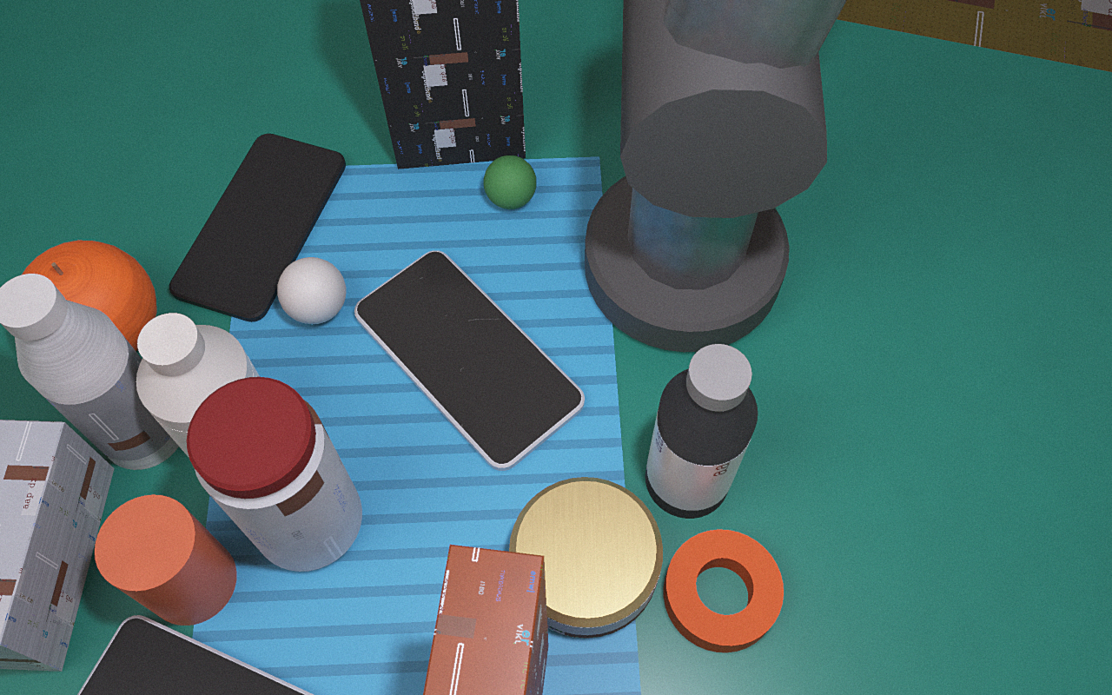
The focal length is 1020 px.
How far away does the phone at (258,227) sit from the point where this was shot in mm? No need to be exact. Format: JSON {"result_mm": 693}
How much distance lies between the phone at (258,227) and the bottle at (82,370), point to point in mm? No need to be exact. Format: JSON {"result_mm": 200}
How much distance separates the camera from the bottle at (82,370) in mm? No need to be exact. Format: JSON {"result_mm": 521}
